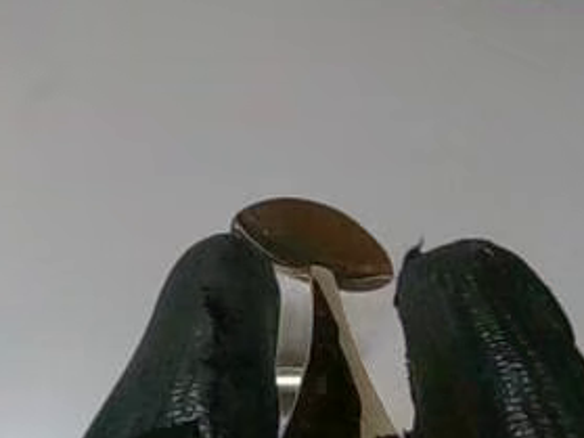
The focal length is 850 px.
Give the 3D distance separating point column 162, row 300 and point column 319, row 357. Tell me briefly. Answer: They're about 23 mm apart.
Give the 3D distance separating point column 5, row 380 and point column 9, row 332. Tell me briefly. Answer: They're about 22 mm apart.
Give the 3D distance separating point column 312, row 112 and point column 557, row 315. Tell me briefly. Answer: They're about 328 mm apart.
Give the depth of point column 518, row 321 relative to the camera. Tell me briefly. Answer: It's 75 mm away.
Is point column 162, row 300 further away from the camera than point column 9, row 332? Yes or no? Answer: no
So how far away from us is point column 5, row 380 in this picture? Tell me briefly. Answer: Roughly 241 mm.
